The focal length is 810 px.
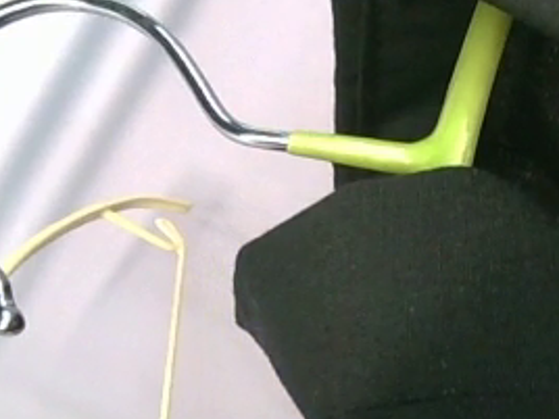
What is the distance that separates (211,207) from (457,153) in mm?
590

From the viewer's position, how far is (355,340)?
105 mm

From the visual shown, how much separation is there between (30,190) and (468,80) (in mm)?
598

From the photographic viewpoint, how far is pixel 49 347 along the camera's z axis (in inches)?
28.86

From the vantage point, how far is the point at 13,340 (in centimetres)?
72.5

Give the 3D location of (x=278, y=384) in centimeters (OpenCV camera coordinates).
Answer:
(-0.1, 17.0, 78.4)

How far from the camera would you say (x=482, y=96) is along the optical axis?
12.5 cm

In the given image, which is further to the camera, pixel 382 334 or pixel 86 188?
pixel 86 188

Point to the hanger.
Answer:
[436,134]

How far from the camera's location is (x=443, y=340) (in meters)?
0.102

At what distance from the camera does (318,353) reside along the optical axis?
108 millimetres

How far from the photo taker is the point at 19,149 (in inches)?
26.26

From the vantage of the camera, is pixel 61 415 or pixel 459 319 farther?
pixel 61 415

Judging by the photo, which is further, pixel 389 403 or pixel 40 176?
pixel 40 176

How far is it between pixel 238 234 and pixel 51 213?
0.492 feet

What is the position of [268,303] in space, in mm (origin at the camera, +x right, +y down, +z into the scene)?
(-2, 14, 119)

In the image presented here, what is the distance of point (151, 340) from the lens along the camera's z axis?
74.5cm

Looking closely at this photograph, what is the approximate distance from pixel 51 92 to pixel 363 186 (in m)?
0.573
